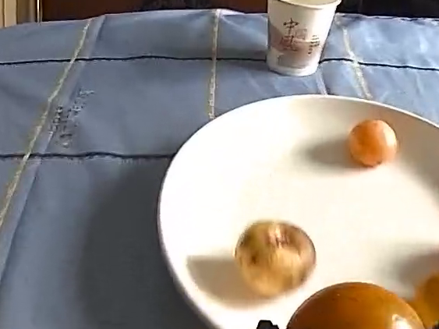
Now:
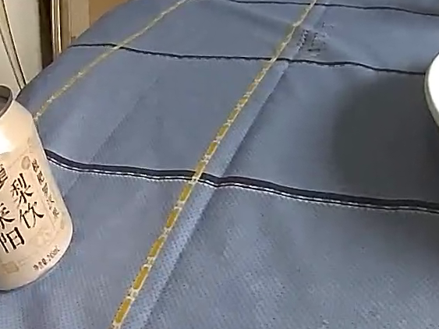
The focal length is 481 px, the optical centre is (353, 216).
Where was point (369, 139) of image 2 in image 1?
[114, 264]
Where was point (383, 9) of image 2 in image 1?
[143, 58]
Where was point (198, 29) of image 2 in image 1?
out of view
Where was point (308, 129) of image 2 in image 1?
[57, 257]
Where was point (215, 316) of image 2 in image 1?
out of view
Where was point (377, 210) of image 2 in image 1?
out of view
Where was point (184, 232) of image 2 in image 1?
out of view
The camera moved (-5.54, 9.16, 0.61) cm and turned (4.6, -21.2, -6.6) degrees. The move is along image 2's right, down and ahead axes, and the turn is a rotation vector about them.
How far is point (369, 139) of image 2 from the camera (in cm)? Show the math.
In image 1: (114, 264)
Lens distortion: too large to triangulate
Estimated depth ≈ 30.4 cm
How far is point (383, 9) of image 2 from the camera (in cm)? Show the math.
In image 1: (143, 58)
Lens distortion: too large to triangulate
Estimated depth ≈ 50.3 cm
